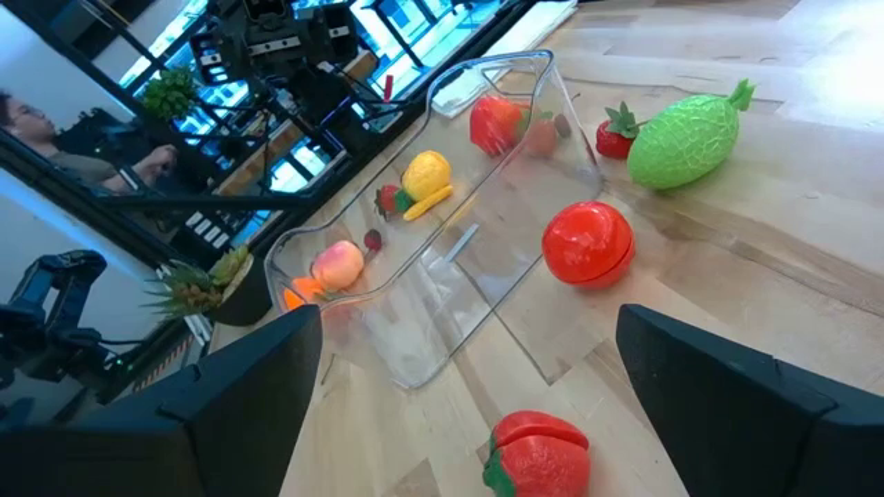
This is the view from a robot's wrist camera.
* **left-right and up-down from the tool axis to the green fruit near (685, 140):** 13.3 centimeters right, 2.2 centimeters up
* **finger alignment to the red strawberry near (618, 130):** 11.9 centimeters right, 1.9 centimeters up
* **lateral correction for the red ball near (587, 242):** right
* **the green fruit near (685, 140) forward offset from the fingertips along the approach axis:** 17.2 centimeters
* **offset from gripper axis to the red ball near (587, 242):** 7.4 centimeters right, 3.4 centimeters down
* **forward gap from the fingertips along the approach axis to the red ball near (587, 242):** 14.9 centimeters
